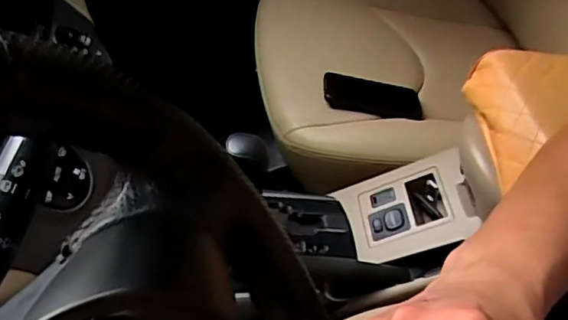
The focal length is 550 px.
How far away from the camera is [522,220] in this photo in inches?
12.01

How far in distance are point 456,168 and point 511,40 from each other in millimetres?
586

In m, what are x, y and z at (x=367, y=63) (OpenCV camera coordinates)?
(0.175, -0.202, 1.166)

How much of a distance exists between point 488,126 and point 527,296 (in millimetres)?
378

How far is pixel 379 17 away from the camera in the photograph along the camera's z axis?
44.15 inches

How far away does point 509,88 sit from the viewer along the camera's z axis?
59.1 centimetres

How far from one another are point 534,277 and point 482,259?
2.5 centimetres

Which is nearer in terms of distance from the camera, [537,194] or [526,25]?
[537,194]

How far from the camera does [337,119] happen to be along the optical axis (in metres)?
0.85

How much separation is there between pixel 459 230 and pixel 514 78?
0.622 ft

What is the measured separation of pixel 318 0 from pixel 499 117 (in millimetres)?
626

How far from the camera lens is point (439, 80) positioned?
107.3cm

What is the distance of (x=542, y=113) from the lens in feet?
1.84

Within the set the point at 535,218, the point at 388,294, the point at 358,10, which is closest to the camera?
the point at 535,218

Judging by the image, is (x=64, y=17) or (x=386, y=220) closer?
(x=64, y=17)

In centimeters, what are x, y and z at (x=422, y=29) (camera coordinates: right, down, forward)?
(27.6, -26.1, 110.8)

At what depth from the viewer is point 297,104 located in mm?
853

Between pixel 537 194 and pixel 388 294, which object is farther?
pixel 388 294

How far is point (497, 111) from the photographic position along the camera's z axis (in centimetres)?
59.6

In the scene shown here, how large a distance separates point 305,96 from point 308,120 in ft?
0.18

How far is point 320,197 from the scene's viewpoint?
31.27 inches

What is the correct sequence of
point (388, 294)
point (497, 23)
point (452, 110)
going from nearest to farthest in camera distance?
1. point (388, 294)
2. point (452, 110)
3. point (497, 23)

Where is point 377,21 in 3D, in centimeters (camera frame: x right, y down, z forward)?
(19.0, -28.2, 112.4)
